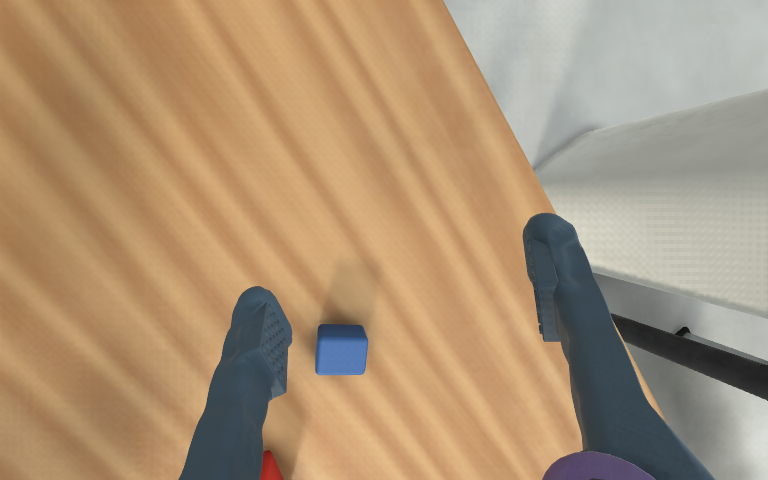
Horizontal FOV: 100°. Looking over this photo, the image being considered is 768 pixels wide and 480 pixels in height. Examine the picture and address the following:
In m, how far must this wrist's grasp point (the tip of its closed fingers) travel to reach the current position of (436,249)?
0.237

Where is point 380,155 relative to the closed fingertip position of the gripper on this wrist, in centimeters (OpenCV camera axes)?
(-0.9, -10.5, 20.4)

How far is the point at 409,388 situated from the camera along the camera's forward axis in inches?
14.98

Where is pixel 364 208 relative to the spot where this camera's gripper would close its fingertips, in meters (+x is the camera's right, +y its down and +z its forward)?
(-0.026, -0.050, 0.208)

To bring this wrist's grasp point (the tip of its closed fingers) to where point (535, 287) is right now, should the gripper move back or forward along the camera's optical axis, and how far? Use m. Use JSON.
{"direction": "back", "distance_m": 0.043}

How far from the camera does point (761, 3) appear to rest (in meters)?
1.292

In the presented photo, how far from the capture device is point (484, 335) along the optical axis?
392 millimetres

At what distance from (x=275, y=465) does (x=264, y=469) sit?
25 mm

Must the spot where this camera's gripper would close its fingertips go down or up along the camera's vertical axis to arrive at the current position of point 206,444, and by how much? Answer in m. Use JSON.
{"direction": "down", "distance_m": 0.032}

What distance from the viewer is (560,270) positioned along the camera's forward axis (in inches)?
3.67

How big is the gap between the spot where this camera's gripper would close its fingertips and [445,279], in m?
0.248

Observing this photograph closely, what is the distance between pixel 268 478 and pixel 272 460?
25 millimetres

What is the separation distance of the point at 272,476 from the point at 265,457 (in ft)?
0.064

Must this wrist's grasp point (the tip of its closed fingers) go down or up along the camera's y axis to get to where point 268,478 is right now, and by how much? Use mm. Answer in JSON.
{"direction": "down", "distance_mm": 219}

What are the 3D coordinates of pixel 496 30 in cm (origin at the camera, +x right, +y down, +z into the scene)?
(37.7, -70.2, 108.3)

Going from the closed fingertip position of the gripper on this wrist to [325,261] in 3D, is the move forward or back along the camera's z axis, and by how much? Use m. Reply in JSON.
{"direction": "forward", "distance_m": 0.207}

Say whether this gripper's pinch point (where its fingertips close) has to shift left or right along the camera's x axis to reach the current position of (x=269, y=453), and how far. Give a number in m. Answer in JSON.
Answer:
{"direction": "left", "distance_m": 0.128}

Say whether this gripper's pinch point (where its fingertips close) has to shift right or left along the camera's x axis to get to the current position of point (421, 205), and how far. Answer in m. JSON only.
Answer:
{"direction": "right", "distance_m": 0.036}

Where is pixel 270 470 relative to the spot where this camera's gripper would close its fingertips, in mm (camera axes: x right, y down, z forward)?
(-122, 219, 196)

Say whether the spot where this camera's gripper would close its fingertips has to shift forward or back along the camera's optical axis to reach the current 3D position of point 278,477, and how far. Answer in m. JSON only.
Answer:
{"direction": "forward", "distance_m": 0.210}
